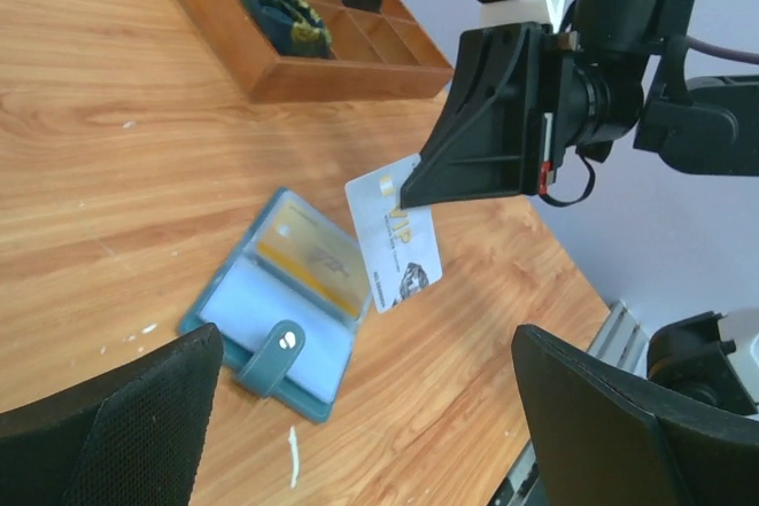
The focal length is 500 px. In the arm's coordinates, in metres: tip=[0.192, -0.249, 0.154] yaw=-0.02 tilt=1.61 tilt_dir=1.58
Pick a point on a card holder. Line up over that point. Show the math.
Card holder: pixel (286, 296)
Going straight down, the gripper lands at: (188, 478)
Error right in the picture ≈ 0.029 m
Error up in the picture ≈ 0.123 m
Picture right, in the arm's axes = (cos(yaw), sin(yaw)) = (cos(-0.02), sin(-0.02)) = (1.000, -0.020)
Picture up, in the arm's axes = (-sin(yaw), cos(yaw)) = (0.020, 1.000)
Move = error right × picture right + error up × picture up = 0.029 × (1.000, -0.020) + 0.123 × (0.020, 1.000) = (0.031, 0.122) m
New position = tip + move = (0.192, -0.249) + (0.031, 0.122) = (0.223, -0.127) m
Length of the move = √(0.031² + 0.122²) = 0.126 m
Lined up before the move (within 0.02 m)? 0.126 ≥ 0.02, so no
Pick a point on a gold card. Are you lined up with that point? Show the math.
Gold card: pixel (300, 243)
Going straight down, the gripper lands at: (188, 478)
Error right in the picture ≈ 0.027 m
Error up in the picture ≈ 0.162 m
Picture right, in the arm's axes = (cos(yaw), sin(yaw)) = (cos(-0.02), sin(-0.02)) = (1.000, -0.020)
Picture up, in the arm's axes = (-sin(yaw), cos(yaw)) = (0.020, 1.000)
Move = error right × picture right + error up × picture up = 0.027 × (1.000, -0.020) + 0.162 × (0.020, 1.000) = (0.030, 0.161) m
New position = tip + move = (0.192, -0.249) + (0.030, 0.161) = (0.222, -0.088) m
Length of the move = √(0.030² + 0.161²) = 0.164 m
Lined up (within 0.02 m)? 0.164 ≥ 0.02, so no
